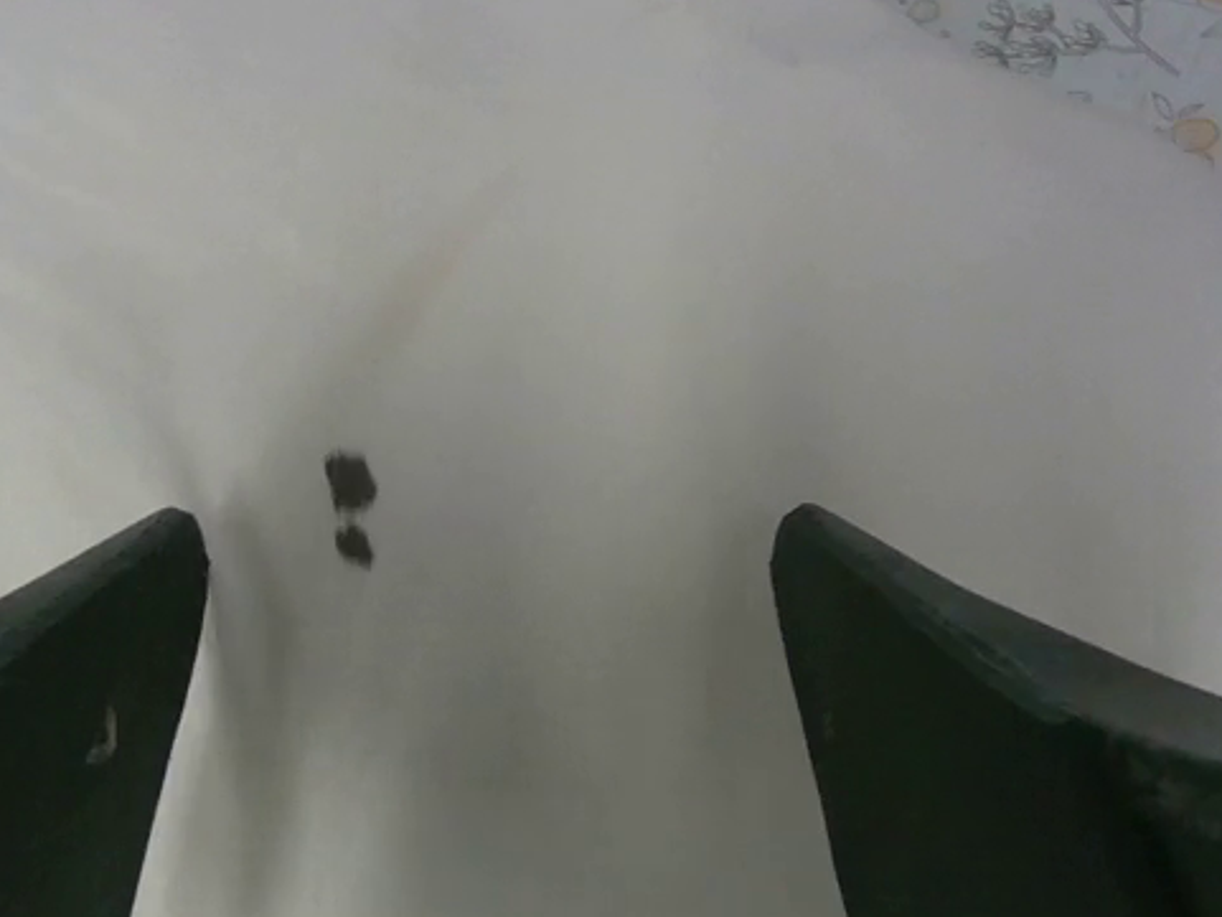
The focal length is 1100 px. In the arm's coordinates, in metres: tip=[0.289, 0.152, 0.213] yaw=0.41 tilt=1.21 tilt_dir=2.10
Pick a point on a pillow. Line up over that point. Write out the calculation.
Pillow: at (240, 161)
Going straight down, the gripper lands at: (520, 549)
Offset right in the picture ≈ -0.046 m
Offset up in the picture ≈ 0.069 m
Picture right, in the arm's axes = (cos(yaw), sin(yaw)) = (cos(0.41), sin(0.41)) = (0.917, 0.399)
Picture up, in the arm's axes = (-sin(yaw), cos(yaw)) = (-0.399, 0.917)
Move = offset right * picture right + offset up * picture up = -0.046 * (0.917, 0.399) + 0.069 * (-0.399, 0.917) = (-0.070, 0.045) m
Target = tip + move = (0.289, 0.152) + (-0.070, 0.045) = (0.219, 0.197) m
Distance to move = sqrt((-0.070)^2 + 0.045^2) = 0.083 m
Lined up before moving (within 0.02 m)? 0.083 >= 0.02, so no
